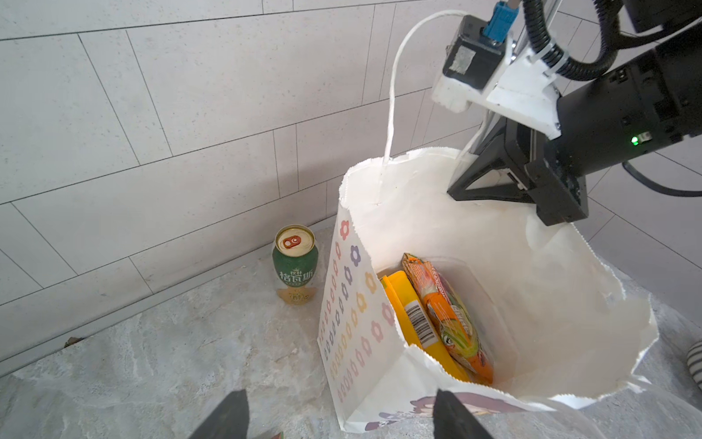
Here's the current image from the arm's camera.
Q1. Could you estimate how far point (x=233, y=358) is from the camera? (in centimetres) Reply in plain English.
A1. From the viewpoint of this photo, point (x=233, y=358) is 40.0 centimetres away.

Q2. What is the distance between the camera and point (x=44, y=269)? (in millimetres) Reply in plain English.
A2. Measured from the camera, point (x=44, y=269) is 356 millimetres away.

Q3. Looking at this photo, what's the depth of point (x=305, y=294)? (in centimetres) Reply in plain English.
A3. The estimated depth of point (x=305, y=294) from the camera is 44.7 centimetres.

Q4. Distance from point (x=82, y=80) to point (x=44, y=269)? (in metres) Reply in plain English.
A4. The distance from point (x=44, y=269) to point (x=82, y=80) is 0.234 metres.

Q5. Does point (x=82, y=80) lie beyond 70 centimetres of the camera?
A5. No.

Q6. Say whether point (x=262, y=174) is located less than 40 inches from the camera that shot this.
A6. Yes.

